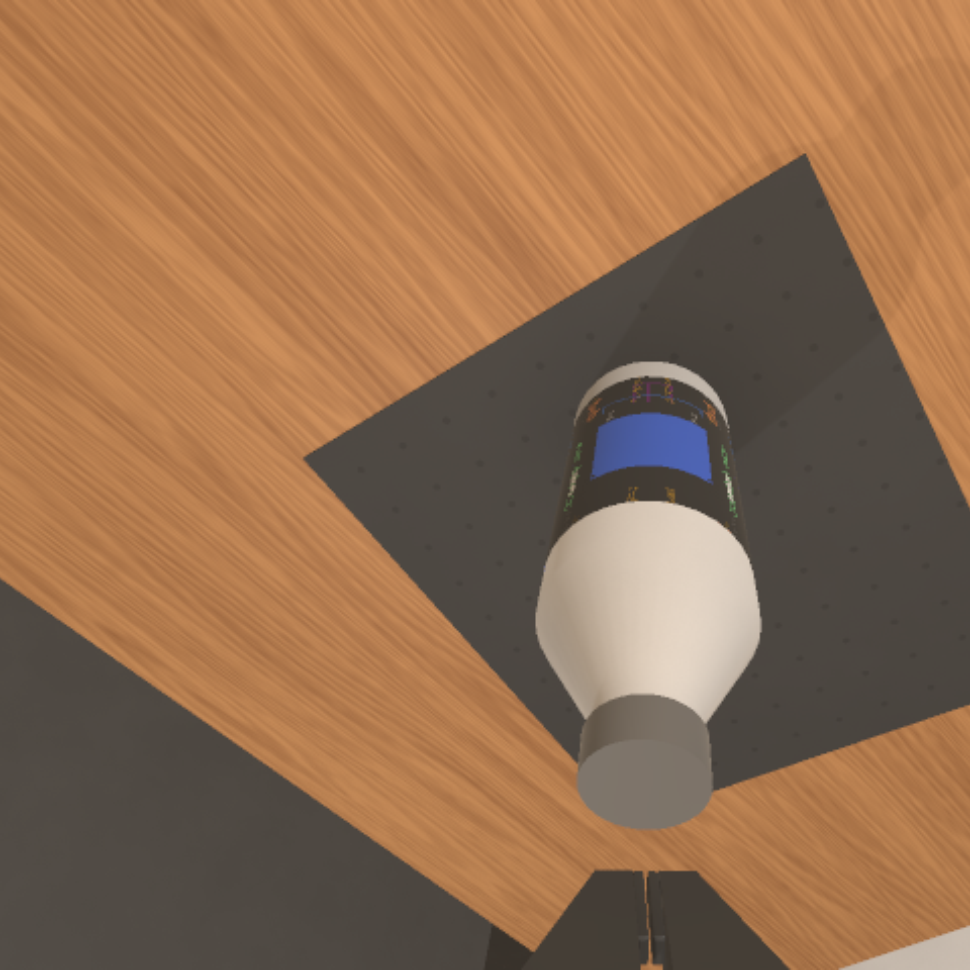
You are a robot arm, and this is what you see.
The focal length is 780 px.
left/right + up/down from the gripper's centerline to the bottle @ (647, 591)
Measure in millimetres. Move 3 mm to the right and 37 mm up.
How much should the claw move across and up or down to aim at pixel (813, 287)? Measure in millimetres. Slide 69 mm to the right and 113 mm up.
How far ahead, along the approach direction, is pixel (813, 287) from the gripper fingers? Measure in millimetres. Around 167 mm to go.
What's the hand-relative offset to pixel (457, 53)? Measure in millimetres. About 55 mm to the left, 186 mm up and 152 mm forward.
